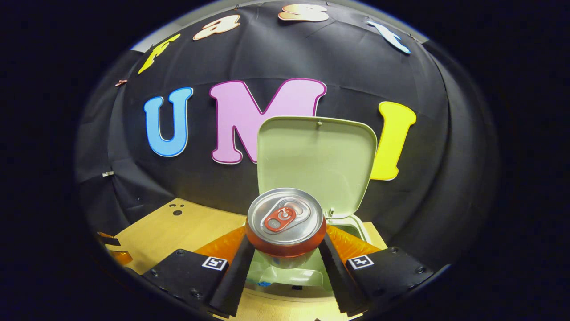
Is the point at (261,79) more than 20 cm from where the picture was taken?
Yes.
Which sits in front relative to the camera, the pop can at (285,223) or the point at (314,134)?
Comparing the pop can at (285,223) and the point at (314,134), the smaller distance from the camera belongs to the pop can at (285,223).
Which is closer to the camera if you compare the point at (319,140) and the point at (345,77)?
Looking at the point at (319,140) and the point at (345,77), what sits nearer the lens is the point at (319,140).
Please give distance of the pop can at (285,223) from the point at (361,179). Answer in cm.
distance from the pop can at (285,223) to the point at (361,179) is roughly 17.7 cm
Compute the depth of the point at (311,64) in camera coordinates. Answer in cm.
The point at (311,64) sits 30.1 cm from the camera.
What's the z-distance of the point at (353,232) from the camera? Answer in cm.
The range from the camera to the point at (353,232) is 21.1 cm.
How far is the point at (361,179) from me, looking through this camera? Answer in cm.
From the lens, the point at (361,179) is about 20.8 cm away.
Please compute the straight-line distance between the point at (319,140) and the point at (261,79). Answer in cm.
Measured in 3D, the distance from the point at (319,140) to the point at (261,79) is 29.3 cm.
